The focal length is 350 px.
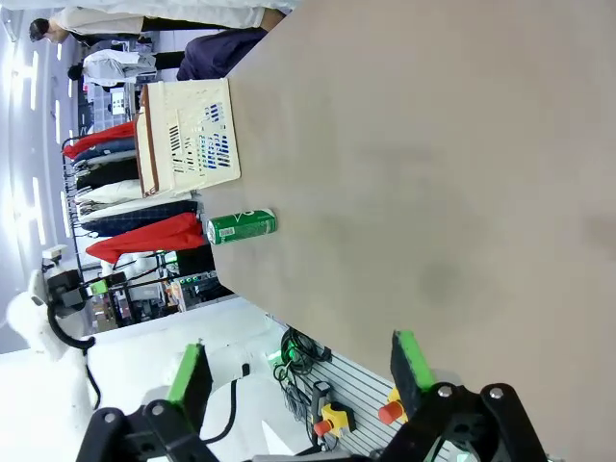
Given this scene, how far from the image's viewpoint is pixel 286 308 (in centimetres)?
74.4

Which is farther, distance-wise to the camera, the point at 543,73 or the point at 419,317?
the point at 419,317

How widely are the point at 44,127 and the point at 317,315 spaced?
7152mm

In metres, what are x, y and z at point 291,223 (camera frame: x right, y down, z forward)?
(-0.032, -0.028, 0.642)

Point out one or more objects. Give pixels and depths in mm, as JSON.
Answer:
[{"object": "can", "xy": [242, 225], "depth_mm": 645}]

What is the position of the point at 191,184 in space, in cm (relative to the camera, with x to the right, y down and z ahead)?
(-26.6, -12.3, 75.1)

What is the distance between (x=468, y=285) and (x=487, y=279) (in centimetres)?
2.6

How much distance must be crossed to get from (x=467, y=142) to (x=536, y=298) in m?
0.162

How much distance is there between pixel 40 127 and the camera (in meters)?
4.808

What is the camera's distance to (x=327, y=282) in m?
0.574

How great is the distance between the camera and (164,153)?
2.303 ft

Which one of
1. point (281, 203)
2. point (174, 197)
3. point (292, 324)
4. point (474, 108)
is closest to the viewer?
point (474, 108)

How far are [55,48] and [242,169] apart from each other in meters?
8.555

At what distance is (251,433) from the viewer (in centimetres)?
200.9

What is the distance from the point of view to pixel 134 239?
1985 mm

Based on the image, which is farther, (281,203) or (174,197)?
(174,197)

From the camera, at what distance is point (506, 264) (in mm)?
291

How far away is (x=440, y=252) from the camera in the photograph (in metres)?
0.362
